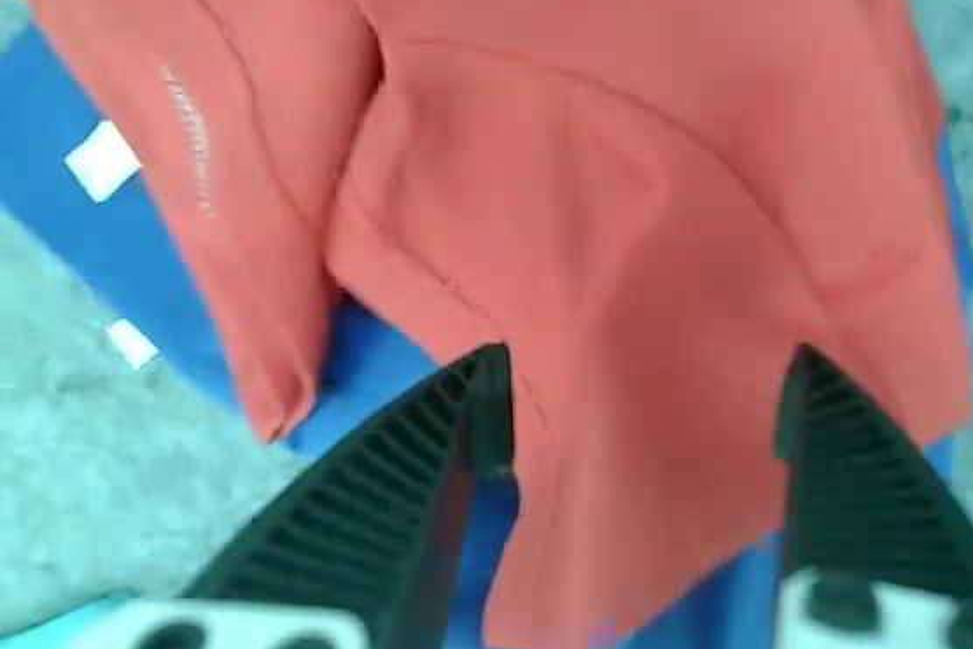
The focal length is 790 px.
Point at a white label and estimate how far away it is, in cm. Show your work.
Location: (100, 160)
Endpoints: (84, 141), (122, 182)
Apparent size = √((122 − 84)² + (182 − 141)²) = 56 px
Real size ≈ 1.2 cm
Distance from the camera = focal length × real size / apparent size = 790 × 1.2 / 56 = 16.9 cm
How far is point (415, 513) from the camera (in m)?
0.09
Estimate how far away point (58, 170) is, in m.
0.18
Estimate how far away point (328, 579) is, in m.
0.08
